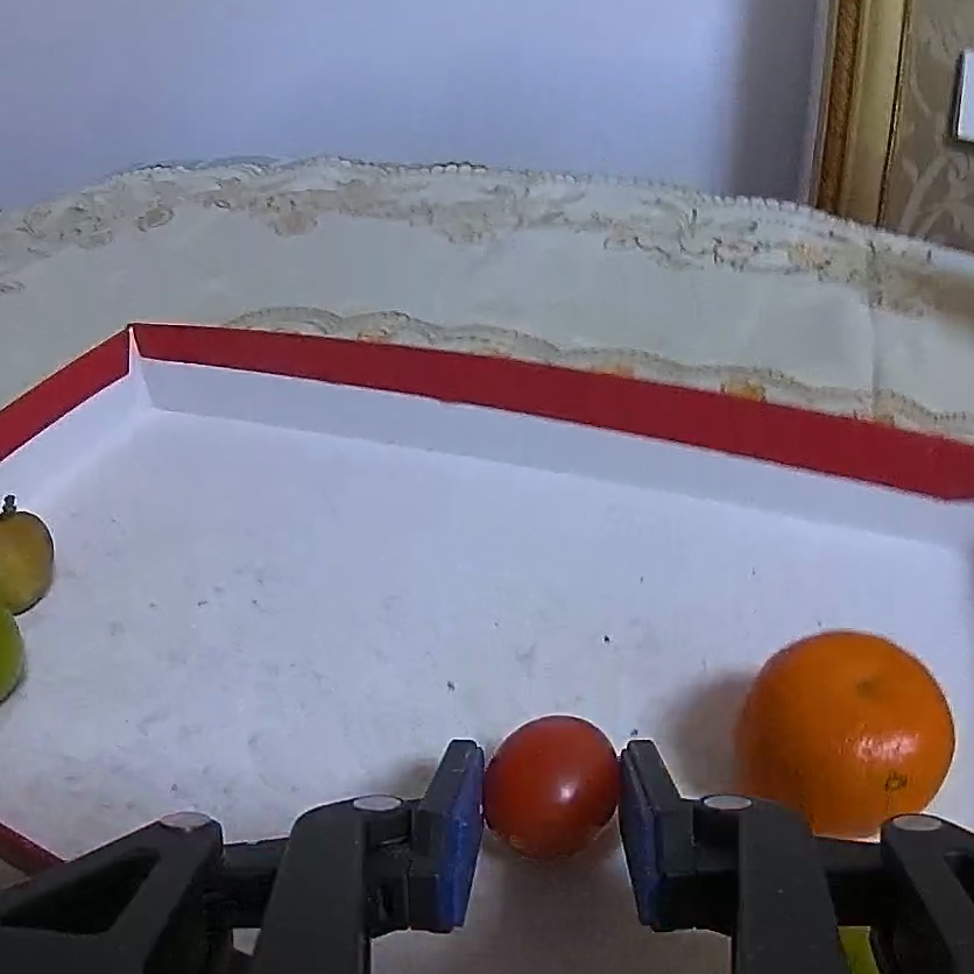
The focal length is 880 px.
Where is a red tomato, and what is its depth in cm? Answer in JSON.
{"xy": [551, 787], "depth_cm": 13.6}
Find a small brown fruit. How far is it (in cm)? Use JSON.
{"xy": [4, 556], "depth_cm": 20.2}
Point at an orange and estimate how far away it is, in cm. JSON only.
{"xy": [846, 734], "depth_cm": 15.5}
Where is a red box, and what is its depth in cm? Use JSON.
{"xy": [549, 390], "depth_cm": 26.5}
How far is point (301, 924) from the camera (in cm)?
7.0
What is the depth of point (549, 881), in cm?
16.1
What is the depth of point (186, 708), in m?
0.192
